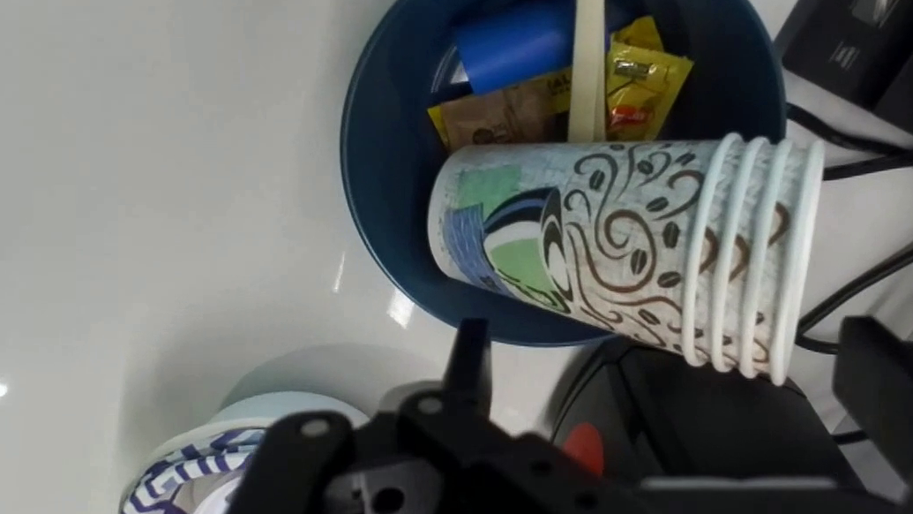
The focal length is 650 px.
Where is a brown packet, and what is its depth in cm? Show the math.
Pixel: (508, 115)
Opposite edges: (445, 128), (552, 109)
Apparent span = sqrt((552 - 445)^2 + (128 - 109)^2) = 109 px
Real span: about 4.9 cm
Distance = focal length * real span / apparent span = 650 * 4.9 / 109 = 29.2 cm
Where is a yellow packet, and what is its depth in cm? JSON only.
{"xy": [645, 78], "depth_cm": 28.6}
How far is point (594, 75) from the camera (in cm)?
25.1
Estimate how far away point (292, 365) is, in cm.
36.2
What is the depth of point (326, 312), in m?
0.348
